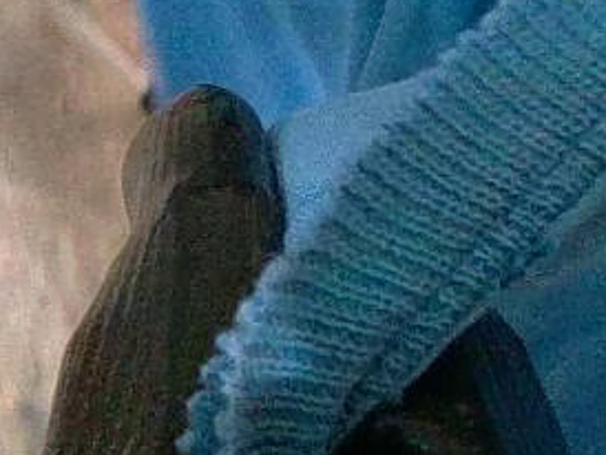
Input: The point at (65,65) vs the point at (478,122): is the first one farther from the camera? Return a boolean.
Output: true
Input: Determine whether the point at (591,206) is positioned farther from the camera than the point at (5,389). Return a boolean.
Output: false
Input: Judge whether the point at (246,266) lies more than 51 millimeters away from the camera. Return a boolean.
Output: true
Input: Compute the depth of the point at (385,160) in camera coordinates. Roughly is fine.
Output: 62 millimeters
